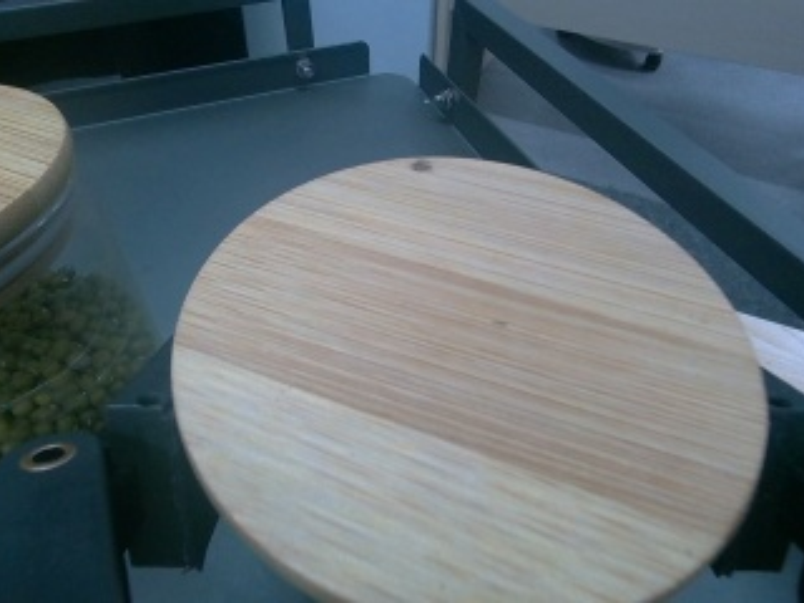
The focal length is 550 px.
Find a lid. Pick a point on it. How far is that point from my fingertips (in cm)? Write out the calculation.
Where the fingertips would meet: pixel (426, 333), depth ≈ 11.2 cm
Lid: pixel (468, 365), depth ≈ 7.3 cm
Ahead = object depth - fingertip depth = 7.3 - 11.2 = -3.9 cm
Right of the fingertips ≈ 0.2 cm
Down from the fingertips ≈ 0.2 cm
Distance = √(ahead² + right² + down²) = √((-3.9)² + 0.2² + 0.2²) = 3.9 cm
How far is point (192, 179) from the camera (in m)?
0.245
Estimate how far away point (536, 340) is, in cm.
7.5
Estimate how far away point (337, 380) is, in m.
0.071
